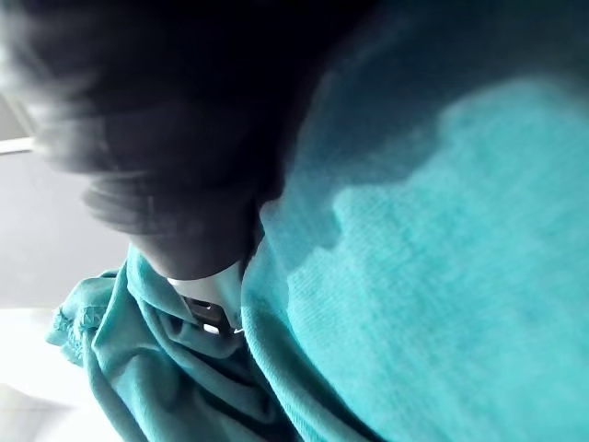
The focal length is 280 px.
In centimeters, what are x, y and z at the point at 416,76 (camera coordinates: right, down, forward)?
(2.3, -2.8, 4.9)

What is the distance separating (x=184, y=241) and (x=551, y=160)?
7.9 centimetres

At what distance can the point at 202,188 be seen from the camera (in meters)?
0.07

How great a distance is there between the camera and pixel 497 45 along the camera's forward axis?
43mm

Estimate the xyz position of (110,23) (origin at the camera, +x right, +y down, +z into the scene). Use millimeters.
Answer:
(-28, -33, 43)

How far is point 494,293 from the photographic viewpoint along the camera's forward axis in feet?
0.16

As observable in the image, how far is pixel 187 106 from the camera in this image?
0.186 ft

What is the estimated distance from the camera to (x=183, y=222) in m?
0.07

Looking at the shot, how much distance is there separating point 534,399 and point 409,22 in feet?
0.25

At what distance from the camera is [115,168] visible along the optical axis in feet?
0.20

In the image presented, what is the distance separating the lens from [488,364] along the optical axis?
0.05 meters

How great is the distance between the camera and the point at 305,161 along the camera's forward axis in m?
0.06

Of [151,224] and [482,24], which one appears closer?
[482,24]

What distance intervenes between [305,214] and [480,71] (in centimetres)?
4.1

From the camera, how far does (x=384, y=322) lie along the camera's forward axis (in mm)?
60

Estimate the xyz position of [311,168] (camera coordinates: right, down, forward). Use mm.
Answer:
(6, -15, 64)

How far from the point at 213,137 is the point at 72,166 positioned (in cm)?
3.1

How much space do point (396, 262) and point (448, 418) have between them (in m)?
0.03

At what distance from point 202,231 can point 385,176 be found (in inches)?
1.94

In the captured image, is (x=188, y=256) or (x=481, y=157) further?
(x=188, y=256)
